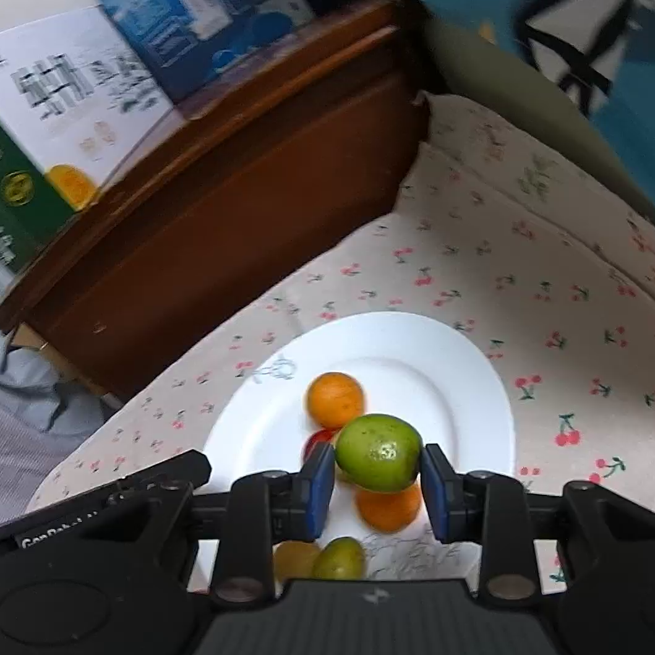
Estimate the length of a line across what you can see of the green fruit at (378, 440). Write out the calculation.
Actual size: about 2.5 cm
Edge pixels: (372, 490), (382, 414)
Size in the image = sqrt((382 - 372)^2 + (490 - 414)^2) = 77 px
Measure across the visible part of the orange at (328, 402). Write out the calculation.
Actual size: about 3.2 cm
Edge pixels: (310, 414), (359, 383)
Size in the image = sqrt((359 - 310)^2 + (414 - 383)^2) = 58 px
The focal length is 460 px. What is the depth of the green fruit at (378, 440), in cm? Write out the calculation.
Distance = focal length * actual size / size in the image = 460 * 2.5 / 77 = 14.9 cm
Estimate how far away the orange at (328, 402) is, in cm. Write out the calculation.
Distance = focal length * actual size / size in the image = 460 * 3.2 / 58 = 25.4 cm
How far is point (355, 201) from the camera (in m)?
0.383
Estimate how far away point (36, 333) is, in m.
0.387
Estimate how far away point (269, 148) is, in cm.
33.4
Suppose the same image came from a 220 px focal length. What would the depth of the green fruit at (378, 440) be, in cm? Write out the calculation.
Distance = focal length * actual size / size in the image = 220 * 2.5 / 77 = 7.1 cm
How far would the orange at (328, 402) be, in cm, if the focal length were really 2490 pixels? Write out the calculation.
Distance = focal length * actual size / size in the image = 2490 * 3.2 / 58 = 137.4 cm
